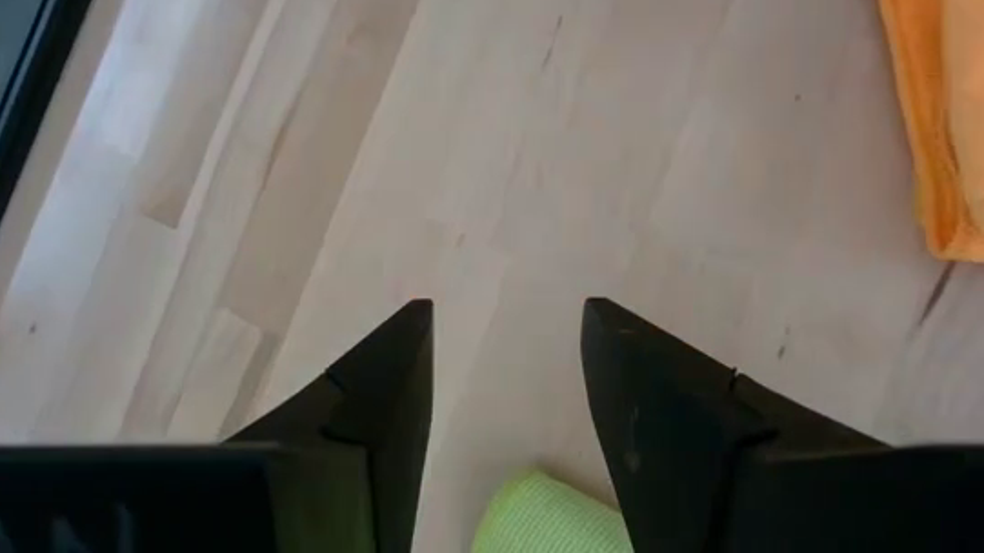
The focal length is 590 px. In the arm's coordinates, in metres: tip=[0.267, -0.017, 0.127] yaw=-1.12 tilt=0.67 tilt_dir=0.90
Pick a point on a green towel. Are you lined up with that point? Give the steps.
Green towel: at (544, 519)
Spot straight below the gripper: (588, 357)
Offset right in the image ≈ -0.016 m
Offset up in the image ≈ -0.057 m
Image right, in the arm's axes = (cos(yaw), sin(yaw)) = (cos(-1.12), sin(-1.12)) = (0.436, -0.900)
Image up, in the arm's axes = (-sin(yaw), cos(yaw)) = (0.900, 0.436)
Move = offset right * image right + offset up * image up = -0.016 * (0.436, -0.900) + (-0.057) * (0.900, 0.436) = (-0.058, -0.010) m
Target = tip + move = (0.267, -0.017) + (-0.058, -0.010) = (0.209, -0.027) m
Distance to move = sqrt((-0.058)^2 + (-0.010)^2) = 0.059 m
Lined up (within 0.02 m)? 0.059 >= 0.02, so no
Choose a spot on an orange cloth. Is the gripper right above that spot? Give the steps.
Orange cloth: at (964, 15)
Spot straight below the gripper: (588, 357)
Offset right in the image ≈ 0.136 m
Offset up in the image ≈ 0.114 m
Image right, in the arm's axes = (cos(yaw), sin(yaw)) = (cos(-1.12), sin(-1.12)) = (0.436, -0.900)
Image up, in the arm's axes = (-sin(yaw), cos(yaw)) = (0.900, 0.436)
Move = offset right * image right + offset up * image up = 0.136 * (0.436, -0.900) + 0.114 * (0.900, 0.436) = (0.162, -0.073) m
Target = tip + move = (0.267, -0.017) + (0.162, -0.073) = (0.429, -0.090) m
Distance to move = sqrt(0.162^2 + (-0.073)^2) = 0.178 m
Lined up (within 0.02 m)? 0.178 >= 0.02, so no
